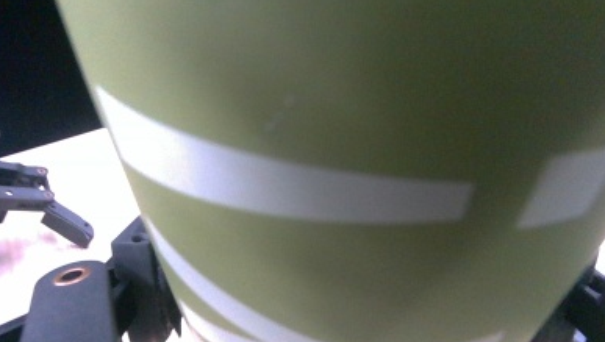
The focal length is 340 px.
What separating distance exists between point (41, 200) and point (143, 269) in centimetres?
24.0

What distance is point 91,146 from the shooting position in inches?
15.83

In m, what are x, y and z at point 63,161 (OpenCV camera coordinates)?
(-0.267, -0.010, 0.376)

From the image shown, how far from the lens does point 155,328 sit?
0.076 m

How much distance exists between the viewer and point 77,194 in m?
0.331

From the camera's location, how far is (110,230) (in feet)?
0.957

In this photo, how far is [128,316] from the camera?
71 mm

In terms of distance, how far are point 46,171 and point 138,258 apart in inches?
10.17

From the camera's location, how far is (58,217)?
0.840 feet

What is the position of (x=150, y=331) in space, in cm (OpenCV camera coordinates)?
(-3.4, 3.6, 7.6)

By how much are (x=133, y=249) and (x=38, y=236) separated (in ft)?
0.944

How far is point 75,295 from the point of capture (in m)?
0.061

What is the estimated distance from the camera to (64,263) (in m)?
0.263

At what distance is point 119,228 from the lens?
293mm

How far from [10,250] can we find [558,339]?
35.4 centimetres

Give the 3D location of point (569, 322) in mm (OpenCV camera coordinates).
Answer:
(57, 33, 73)
